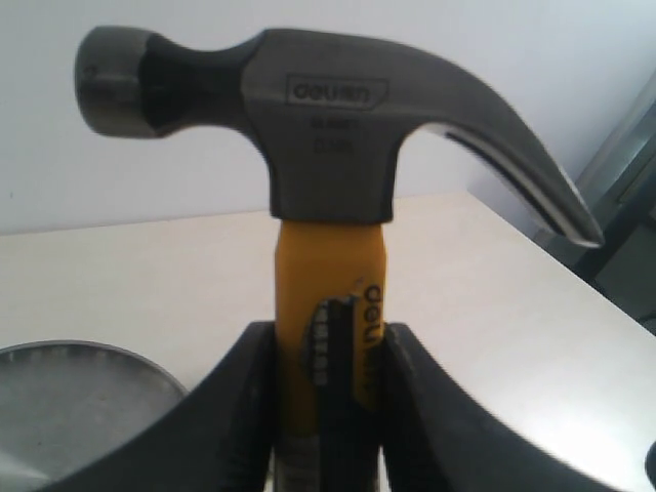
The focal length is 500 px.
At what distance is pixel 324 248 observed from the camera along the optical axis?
0.103 m

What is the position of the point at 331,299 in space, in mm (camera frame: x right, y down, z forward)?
(1, 16, 104)

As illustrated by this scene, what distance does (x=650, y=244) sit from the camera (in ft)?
6.104

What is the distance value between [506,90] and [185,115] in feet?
2.451

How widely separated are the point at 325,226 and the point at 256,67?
0.034 m

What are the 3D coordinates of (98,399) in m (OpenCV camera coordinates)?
(-0.170, 0.132, 0.381)

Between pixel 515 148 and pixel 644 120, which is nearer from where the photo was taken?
pixel 515 148

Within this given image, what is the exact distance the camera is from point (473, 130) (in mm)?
100

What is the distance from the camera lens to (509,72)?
2.426 feet

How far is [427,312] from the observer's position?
0.608 meters

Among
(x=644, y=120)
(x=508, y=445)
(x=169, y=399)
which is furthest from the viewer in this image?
(x=644, y=120)

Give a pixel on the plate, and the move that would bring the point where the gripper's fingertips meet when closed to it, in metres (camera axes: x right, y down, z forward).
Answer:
[72, 411], offset (-0.184, 0.104, 0.247)

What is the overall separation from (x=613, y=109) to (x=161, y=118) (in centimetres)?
107.2

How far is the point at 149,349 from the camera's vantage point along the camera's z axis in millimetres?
441

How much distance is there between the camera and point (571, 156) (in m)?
1.008

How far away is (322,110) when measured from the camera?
3.84 inches

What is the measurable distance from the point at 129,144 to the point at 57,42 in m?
0.122

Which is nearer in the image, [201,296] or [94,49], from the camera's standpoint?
[94,49]
